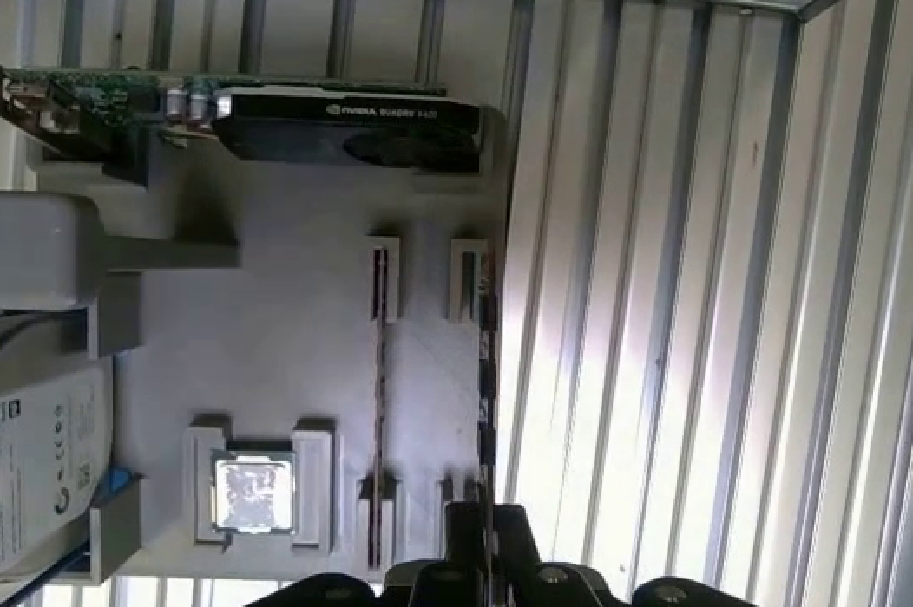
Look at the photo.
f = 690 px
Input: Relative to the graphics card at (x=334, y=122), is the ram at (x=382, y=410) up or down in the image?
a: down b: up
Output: a
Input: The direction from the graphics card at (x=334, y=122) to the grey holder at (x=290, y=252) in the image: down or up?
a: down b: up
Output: a
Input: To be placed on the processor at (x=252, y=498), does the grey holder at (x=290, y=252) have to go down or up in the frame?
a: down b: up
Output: a
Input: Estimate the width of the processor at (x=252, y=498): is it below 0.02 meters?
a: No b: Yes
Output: a
